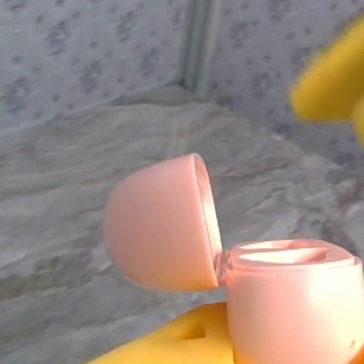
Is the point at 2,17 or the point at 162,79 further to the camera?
the point at 162,79

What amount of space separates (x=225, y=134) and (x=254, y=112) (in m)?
0.144

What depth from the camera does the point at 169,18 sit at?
2.810ft

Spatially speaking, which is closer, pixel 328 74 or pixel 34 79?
pixel 328 74

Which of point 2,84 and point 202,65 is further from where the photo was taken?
point 202,65

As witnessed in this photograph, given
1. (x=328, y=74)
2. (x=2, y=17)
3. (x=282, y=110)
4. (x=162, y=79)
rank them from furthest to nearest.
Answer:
1. (x=162, y=79)
2. (x=282, y=110)
3. (x=2, y=17)
4. (x=328, y=74)

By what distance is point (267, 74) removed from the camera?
853mm

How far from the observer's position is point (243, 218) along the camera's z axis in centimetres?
61.2

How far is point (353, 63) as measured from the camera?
238mm

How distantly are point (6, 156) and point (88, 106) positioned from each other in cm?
18.3

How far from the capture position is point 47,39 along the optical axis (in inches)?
27.82

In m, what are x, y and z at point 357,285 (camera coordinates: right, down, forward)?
(0.025, 0.015, 0.075)

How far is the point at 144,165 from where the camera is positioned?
68.0cm

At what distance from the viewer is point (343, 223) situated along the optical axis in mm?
626

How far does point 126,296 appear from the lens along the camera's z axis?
0.497m

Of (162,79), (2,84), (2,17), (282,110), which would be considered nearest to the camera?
(2,17)

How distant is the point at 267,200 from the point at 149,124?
0.693 ft

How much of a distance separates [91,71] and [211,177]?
24.6 cm

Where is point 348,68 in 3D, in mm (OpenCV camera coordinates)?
(75, -51, 239)

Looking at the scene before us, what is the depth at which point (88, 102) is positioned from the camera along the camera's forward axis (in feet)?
2.658

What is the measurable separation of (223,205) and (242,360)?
1.819 ft

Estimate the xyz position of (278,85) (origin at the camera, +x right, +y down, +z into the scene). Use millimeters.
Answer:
(151, -151, 847)

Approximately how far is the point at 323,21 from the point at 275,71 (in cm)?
11.6
